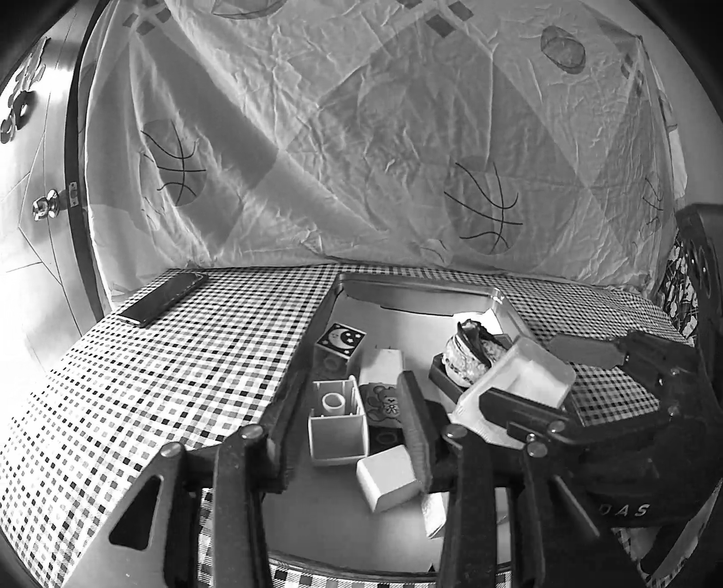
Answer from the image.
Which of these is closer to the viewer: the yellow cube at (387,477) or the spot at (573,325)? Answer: The yellow cube at (387,477)
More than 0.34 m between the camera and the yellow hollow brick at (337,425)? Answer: Nope
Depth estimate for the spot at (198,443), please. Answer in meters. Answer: 0.161 m
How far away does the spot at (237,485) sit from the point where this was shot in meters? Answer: 0.052 m
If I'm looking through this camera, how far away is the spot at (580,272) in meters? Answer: 0.436 m
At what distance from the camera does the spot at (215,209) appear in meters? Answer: 0.387 m
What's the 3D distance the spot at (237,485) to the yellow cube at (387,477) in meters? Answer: 0.091 m
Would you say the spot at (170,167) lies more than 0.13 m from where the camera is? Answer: Yep
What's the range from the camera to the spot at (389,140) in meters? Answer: 0.339 m
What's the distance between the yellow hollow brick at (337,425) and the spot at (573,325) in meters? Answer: 0.392 m
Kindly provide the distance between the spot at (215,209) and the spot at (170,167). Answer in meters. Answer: 0.116 m
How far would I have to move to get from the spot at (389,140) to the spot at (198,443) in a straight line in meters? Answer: 0.415 m
